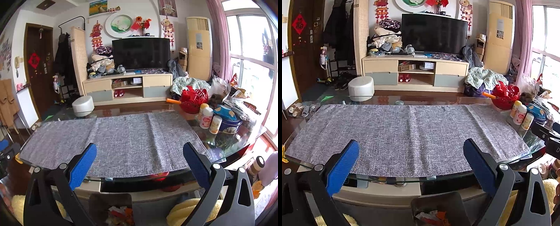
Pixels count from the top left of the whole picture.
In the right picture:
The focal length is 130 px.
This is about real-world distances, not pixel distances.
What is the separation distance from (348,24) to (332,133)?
1956 mm

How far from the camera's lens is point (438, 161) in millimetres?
381

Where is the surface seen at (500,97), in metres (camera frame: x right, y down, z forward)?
(0.477, -0.081, 0.655)

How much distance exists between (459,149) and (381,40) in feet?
5.890

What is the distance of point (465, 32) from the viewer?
1.762 meters

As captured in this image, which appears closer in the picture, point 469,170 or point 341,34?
point 469,170

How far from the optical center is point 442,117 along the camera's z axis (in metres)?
0.590

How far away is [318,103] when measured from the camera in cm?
59.7

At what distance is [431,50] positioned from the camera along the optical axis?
1.874 m

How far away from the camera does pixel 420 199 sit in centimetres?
40.2

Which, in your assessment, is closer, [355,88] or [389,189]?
[389,189]

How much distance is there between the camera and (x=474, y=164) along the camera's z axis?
93 millimetres

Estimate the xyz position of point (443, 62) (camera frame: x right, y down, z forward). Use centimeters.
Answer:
(30.7, -66.7, 161.4)

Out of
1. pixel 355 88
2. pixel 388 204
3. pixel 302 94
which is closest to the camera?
pixel 388 204

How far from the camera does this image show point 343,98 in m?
0.675

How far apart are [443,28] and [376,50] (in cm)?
111.7

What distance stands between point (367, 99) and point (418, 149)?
44.7cm
